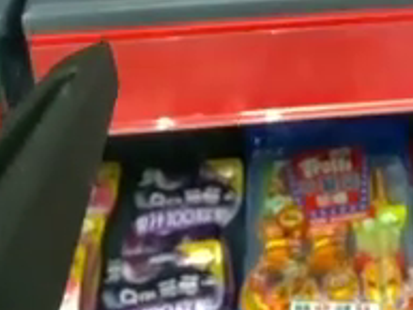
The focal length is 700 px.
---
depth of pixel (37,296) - 0.10 m
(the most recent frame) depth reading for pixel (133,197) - 0.72 m
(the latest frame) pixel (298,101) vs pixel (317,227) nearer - Pixel (298,101)
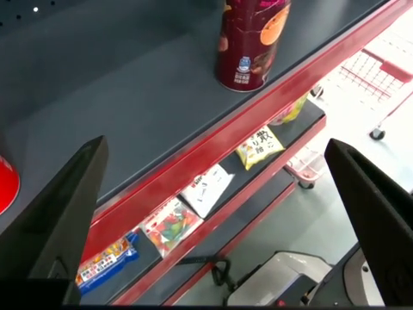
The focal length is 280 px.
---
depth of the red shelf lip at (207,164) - 0.32 m
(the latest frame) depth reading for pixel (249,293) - 0.90 m
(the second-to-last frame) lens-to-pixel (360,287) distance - 0.59 m
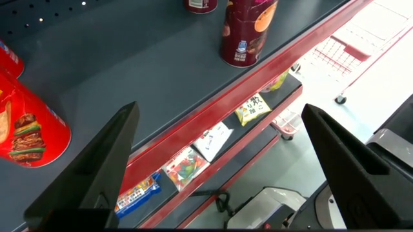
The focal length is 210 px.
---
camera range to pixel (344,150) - 0.09 m
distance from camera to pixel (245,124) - 0.75 m
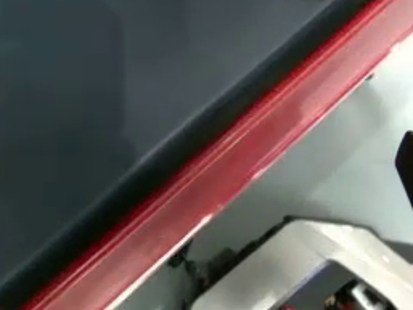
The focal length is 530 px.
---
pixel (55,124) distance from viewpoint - 0.17 m
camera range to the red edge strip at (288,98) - 0.19 m
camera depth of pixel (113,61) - 0.17 m
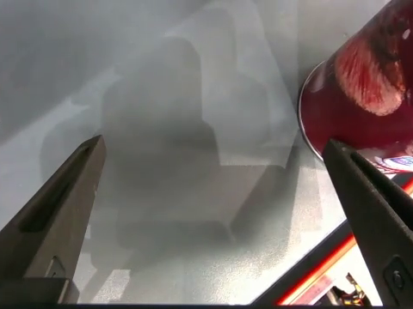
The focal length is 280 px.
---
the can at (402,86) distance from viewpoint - 0.09 m
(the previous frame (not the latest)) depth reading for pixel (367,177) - 1.23 m
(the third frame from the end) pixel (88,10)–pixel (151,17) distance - 0.12 m
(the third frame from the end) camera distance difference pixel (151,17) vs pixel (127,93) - 0.08 m
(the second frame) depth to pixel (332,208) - 1.32 m
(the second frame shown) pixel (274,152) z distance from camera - 0.78 m
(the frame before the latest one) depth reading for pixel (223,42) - 0.18 m
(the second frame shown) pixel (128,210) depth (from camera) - 0.27 m
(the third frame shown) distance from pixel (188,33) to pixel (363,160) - 0.34 m
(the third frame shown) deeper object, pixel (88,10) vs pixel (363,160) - Pixel (88,10)
